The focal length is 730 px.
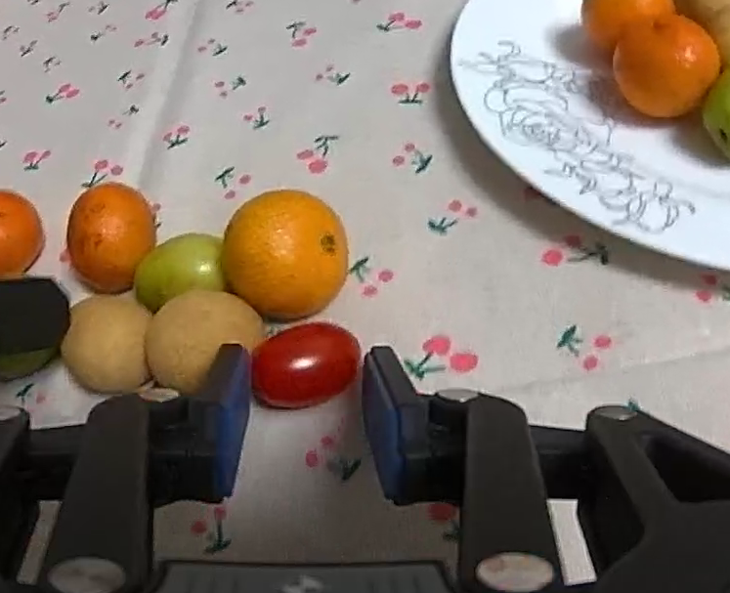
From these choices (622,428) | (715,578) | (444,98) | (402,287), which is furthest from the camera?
(444,98)

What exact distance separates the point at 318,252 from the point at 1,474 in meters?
0.112

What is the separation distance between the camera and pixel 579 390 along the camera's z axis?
0.166 m

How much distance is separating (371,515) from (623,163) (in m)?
0.118

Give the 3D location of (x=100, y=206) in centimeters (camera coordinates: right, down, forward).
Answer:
(-7.7, -2.5, 20.1)

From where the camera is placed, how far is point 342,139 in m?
0.240

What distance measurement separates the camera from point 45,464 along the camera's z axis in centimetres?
8.9

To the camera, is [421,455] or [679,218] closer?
[421,455]

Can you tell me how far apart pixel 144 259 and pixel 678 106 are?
162 millimetres

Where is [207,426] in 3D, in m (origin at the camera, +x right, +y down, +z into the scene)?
(-0.023, 0.019, 0.104)

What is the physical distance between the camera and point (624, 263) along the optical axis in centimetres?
18.5

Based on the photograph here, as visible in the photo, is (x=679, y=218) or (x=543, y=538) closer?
(x=543, y=538)

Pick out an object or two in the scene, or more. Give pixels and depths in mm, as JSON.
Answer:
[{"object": "red tomato", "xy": [305, 363], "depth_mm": 165}]

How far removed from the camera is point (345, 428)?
17.1cm

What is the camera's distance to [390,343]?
0.187 m

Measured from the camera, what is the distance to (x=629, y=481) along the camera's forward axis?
77mm

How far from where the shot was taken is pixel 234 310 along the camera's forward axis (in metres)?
0.177

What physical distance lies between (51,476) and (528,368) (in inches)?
4.57
